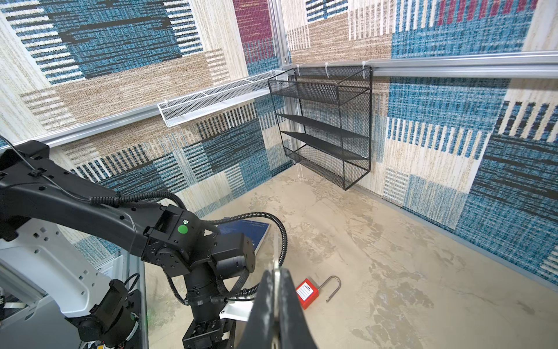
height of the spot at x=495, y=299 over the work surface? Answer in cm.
0.0 cm
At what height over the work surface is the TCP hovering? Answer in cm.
38.2 cm
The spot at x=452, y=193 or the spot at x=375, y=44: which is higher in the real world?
the spot at x=375, y=44
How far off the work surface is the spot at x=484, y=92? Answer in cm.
31.9 cm
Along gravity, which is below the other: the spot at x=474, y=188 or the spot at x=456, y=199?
the spot at x=456, y=199
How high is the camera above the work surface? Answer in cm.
47.3 cm
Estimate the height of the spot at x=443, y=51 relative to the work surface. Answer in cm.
39.3 cm
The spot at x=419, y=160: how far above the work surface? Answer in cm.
14.9 cm
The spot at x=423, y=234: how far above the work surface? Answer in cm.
0.0 cm
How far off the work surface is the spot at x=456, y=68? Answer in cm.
37.0 cm
